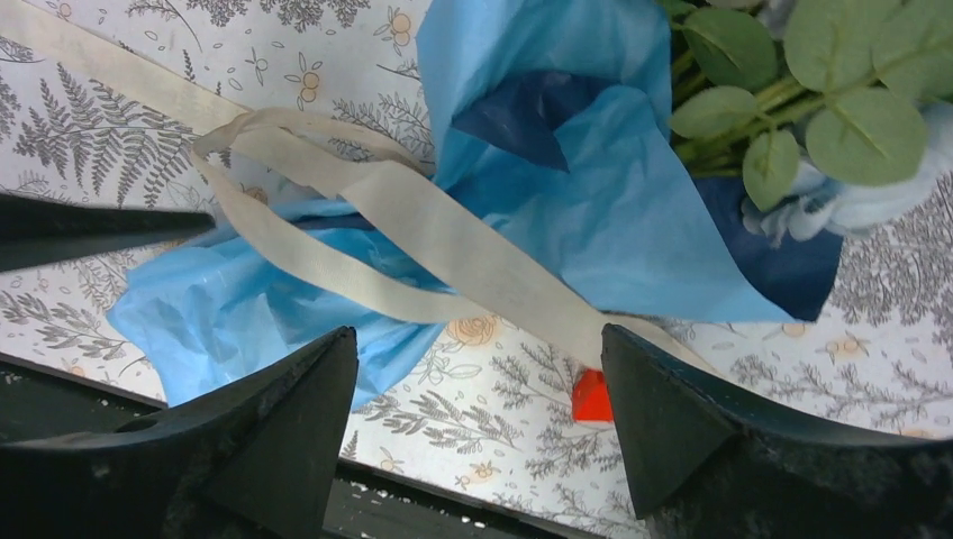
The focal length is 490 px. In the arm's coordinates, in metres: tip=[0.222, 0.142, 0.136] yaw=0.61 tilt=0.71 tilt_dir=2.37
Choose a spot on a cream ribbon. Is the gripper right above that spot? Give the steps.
Cream ribbon: pixel (505, 285)
Going straight down, the gripper lands at: (492, 312)
Offset right in the picture ~ 0.005 m
Offset up in the picture ~ 0.010 m
Picture right, in the arm's axes = (cos(yaw), sin(yaw)) = (cos(0.61), sin(0.61)) = (0.820, 0.573)
Picture up, in the arm's axes = (-sin(yaw), cos(yaw)) = (-0.573, 0.820)
Move = offset right * picture right + offset up * picture up = 0.005 * (0.820, 0.573) + 0.010 * (-0.573, 0.820) = (-0.002, 0.011) m
Goal = tip + move = (0.222, 0.142) + (-0.002, 0.011) = (0.220, 0.153) m
Distance to move = sqrt((-0.002)**2 + 0.011**2) = 0.011 m
Lined up (within 0.02 m)? 0.011 < 0.02, so yes
